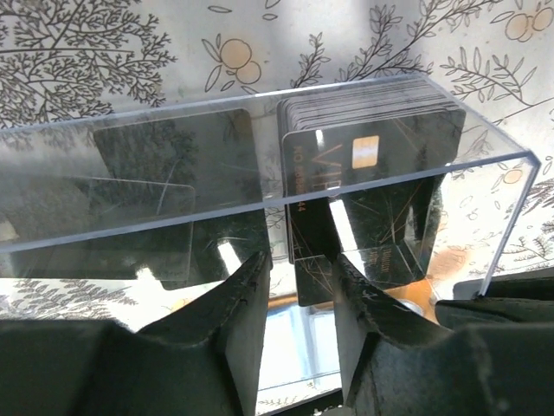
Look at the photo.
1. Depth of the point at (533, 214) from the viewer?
20.2 centimetres
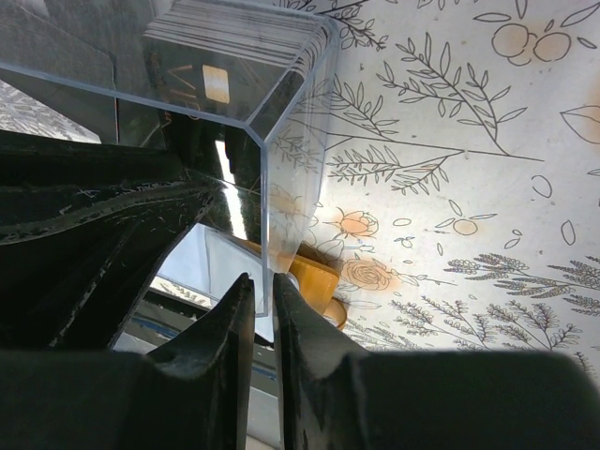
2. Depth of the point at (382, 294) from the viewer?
23.2 centimetres
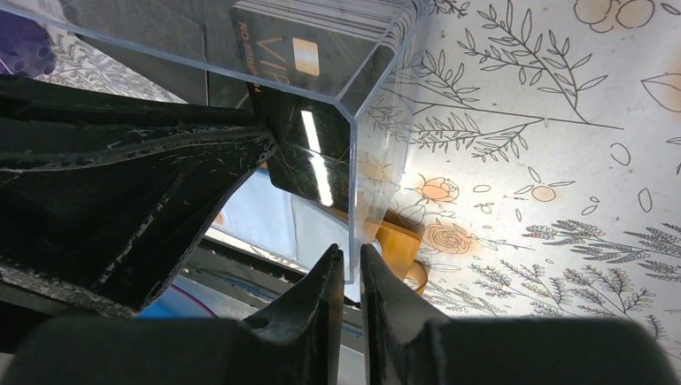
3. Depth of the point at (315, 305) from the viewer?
8.7 centimetres
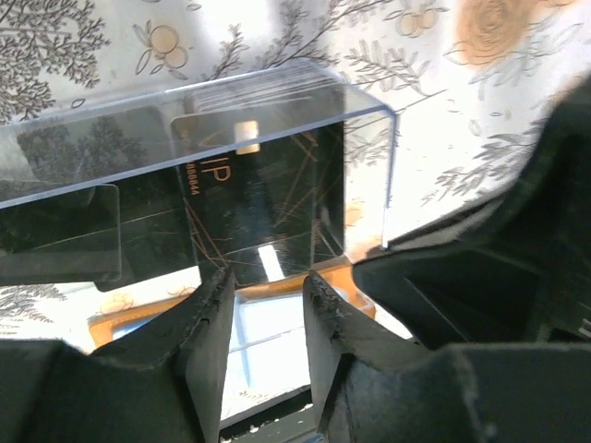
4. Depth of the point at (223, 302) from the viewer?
12.1 centimetres
